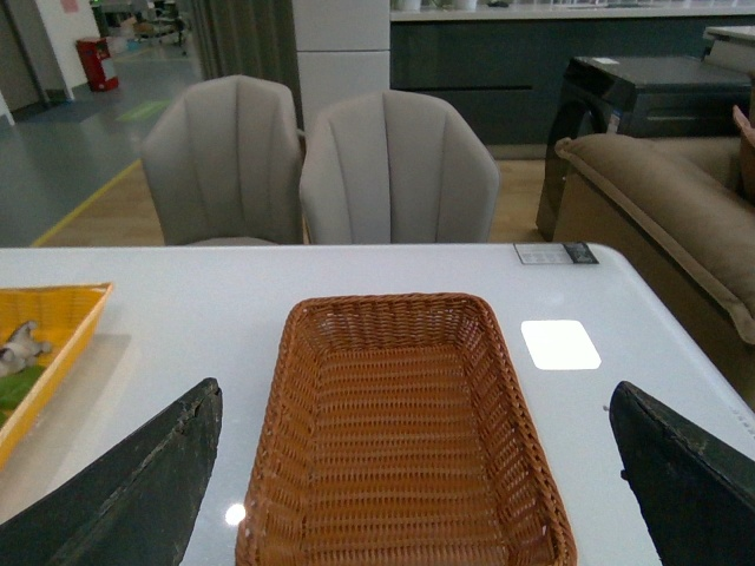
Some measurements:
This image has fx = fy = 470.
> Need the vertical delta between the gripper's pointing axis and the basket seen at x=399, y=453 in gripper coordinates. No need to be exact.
0.30 meters down.
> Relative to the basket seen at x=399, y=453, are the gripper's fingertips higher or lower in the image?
Higher.
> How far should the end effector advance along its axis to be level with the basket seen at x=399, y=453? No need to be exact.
0.24 meters.
